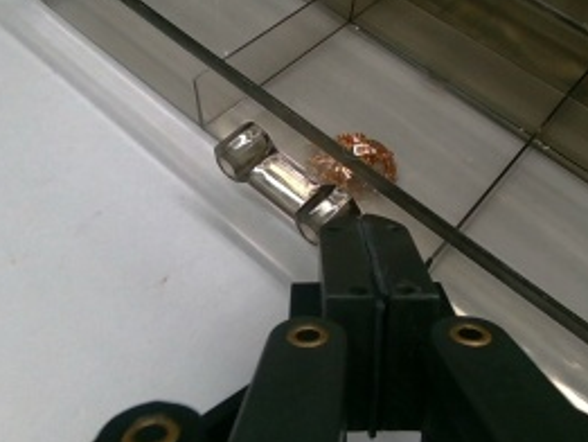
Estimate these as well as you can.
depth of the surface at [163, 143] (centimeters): 13.4
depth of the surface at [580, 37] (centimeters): 11.7
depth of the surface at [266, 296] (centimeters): 11.2
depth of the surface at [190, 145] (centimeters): 13.4
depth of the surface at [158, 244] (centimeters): 11.7
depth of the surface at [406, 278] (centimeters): 7.3
